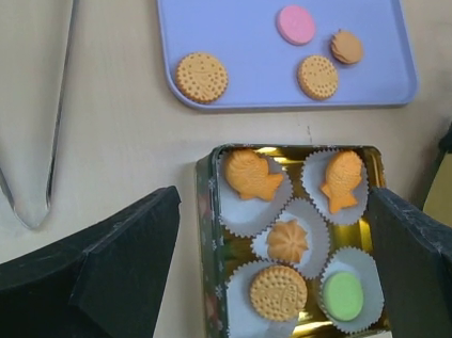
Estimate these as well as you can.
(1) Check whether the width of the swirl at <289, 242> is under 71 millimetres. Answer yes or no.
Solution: yes
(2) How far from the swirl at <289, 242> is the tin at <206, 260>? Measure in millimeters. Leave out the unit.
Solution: 77
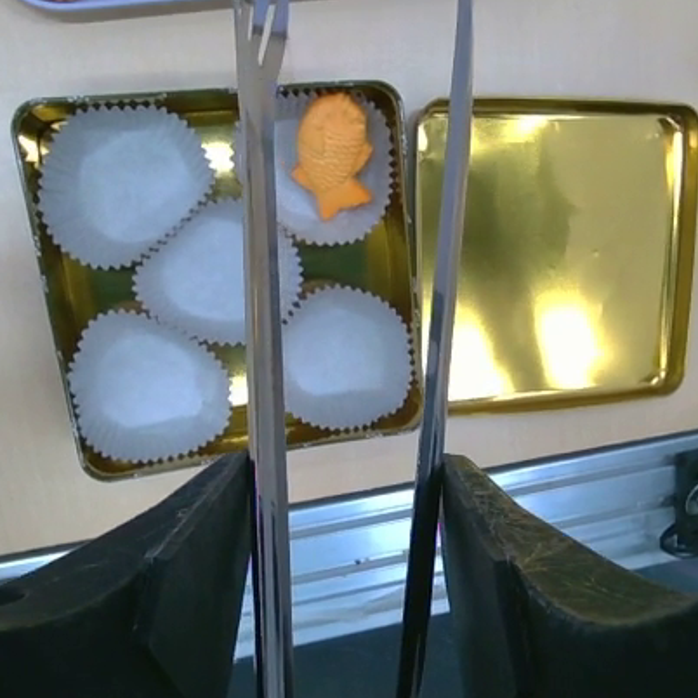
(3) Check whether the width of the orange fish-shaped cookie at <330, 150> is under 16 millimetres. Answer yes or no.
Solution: no
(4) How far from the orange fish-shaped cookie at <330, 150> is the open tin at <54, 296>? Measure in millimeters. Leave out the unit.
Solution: 146
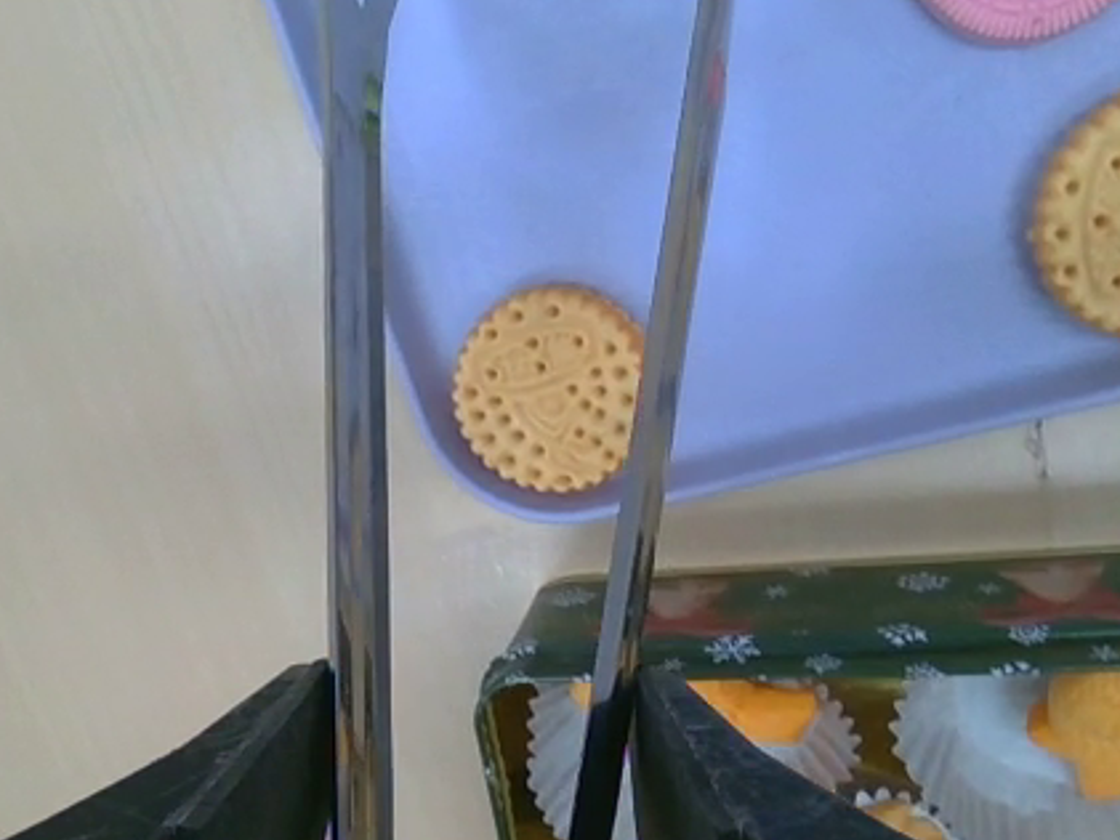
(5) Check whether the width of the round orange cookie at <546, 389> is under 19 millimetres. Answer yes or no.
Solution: no
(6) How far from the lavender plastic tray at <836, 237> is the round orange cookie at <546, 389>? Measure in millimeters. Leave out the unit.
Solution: 70
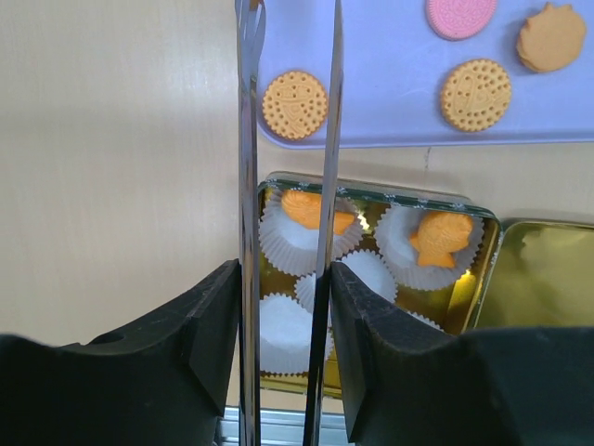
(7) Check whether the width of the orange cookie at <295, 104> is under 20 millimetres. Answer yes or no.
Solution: no
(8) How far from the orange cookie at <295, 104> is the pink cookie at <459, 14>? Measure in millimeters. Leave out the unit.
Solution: 124
